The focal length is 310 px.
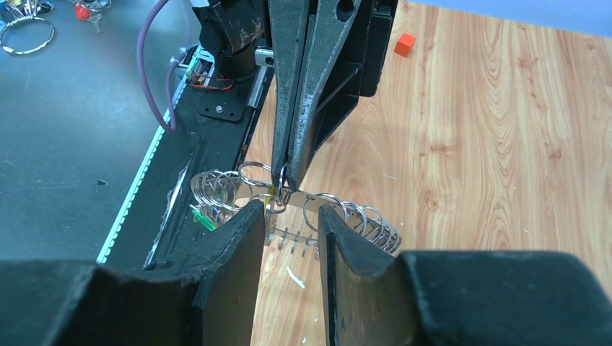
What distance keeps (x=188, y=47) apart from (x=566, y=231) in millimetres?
651

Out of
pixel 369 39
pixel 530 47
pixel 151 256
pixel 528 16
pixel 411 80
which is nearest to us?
pixel 369 39

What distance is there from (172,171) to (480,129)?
47.7cm

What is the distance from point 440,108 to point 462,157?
0.091 metres

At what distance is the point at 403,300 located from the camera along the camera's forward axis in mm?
36

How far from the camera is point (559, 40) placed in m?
0.580

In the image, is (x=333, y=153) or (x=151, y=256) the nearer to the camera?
(x=151, y=256)

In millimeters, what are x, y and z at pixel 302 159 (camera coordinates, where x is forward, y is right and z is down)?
(140, 0, -5)

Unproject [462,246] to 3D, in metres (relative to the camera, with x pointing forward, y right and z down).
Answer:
(0.414, 0.216, 0.101)

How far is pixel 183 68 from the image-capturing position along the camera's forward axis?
20.37 inches

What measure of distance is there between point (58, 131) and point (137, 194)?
0.172 meters

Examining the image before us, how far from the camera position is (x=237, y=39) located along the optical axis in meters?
0.397

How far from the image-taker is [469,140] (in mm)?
482

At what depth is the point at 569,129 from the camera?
19.61 inches

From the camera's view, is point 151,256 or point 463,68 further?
point 463,68

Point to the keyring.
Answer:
(364, 220)

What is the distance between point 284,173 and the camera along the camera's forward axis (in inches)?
5.55

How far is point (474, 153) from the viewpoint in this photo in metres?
0.473
